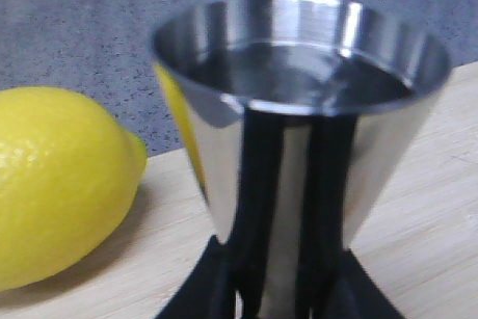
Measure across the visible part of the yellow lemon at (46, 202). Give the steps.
Real size ≈ 6.5 cm
Endpoints: (46, 86), (46, 277)
Size in the image = 277 - 86 = 191 px
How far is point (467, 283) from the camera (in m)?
0.189
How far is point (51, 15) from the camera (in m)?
0.431
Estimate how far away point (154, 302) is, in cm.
18.0
